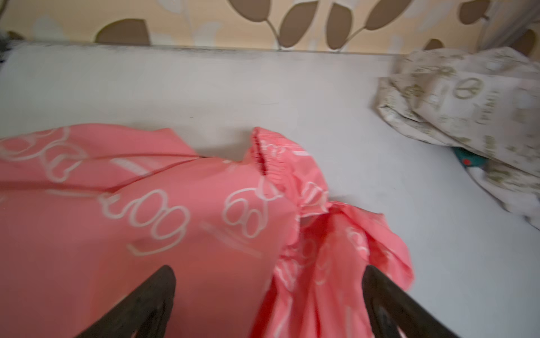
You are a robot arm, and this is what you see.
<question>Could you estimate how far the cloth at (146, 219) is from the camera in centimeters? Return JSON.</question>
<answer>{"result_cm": 15.2}</answer>
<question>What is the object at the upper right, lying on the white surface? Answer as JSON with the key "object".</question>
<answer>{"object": "whitish printed cloth"}</answer>
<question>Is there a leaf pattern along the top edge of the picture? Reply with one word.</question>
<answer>Yes</answer>
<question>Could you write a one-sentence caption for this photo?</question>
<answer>A crumpled pink cloth with pale printed shapes lies on a white surface, near a bunched-up whitish cloth.</answer>
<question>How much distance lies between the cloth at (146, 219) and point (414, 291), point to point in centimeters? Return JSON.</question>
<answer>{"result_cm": 31.4}</answer>
